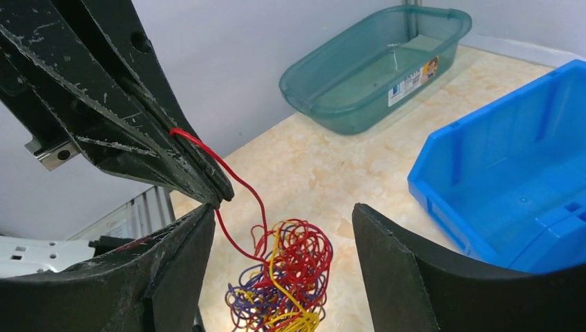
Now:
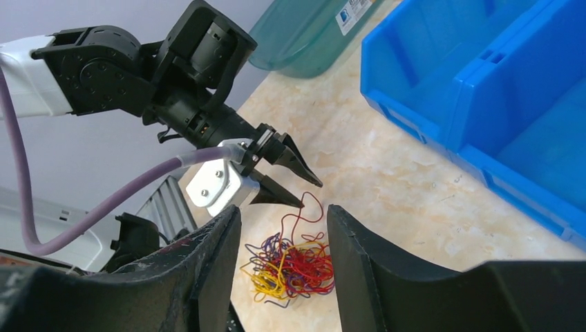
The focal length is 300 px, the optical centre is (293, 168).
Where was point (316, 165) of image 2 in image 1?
[337, 232]
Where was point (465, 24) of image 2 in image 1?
[516, 144]
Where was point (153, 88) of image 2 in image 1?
moved
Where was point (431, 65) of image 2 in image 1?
[476, 171]
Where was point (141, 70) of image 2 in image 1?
moved
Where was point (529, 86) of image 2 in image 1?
out of view
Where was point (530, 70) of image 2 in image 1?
out of view
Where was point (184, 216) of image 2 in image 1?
hidden
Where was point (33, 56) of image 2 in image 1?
moved
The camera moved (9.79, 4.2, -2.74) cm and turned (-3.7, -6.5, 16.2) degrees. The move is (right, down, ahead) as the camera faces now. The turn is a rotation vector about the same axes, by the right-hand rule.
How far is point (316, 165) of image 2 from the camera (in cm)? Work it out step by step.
Same point in image 1: (337, 232)
Lens distortion: small
Without the rotation = (337, 232) rotated by (3.7, 6.5, -16.2) degrees = (385, 194)
Shift in x = 385 - 316 = 69 px
Pixels from centre = 385 - 293 = 92 px
Depth = (focal length × move right - pixels from centre × move ahead) / shift = (300 × 9.79 - 92 × (-2.74)) / 69 = (2937 - (-252.08)) / 69 = 3189.08 / 69 = 46.2 cm
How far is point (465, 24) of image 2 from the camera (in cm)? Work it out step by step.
Same point in image 1: (516, 144)
Lens distortion: small
Without the rotation = (516, 144) rotated by (3.7, 6.5, -16.2) degrees = (557, 48)
Shift in x = 557 - 465 = 92 px
Pixels from centre = 557 - 293 = 264 px
Depth = (focal length × move right - pixels from centre × move ahead) / shift = (300 × 9.79 - 264 × (-2.74)) / 92 = (2937 - (-723.36)) / 92 = 3660.36 / 92 = 39.8 cm
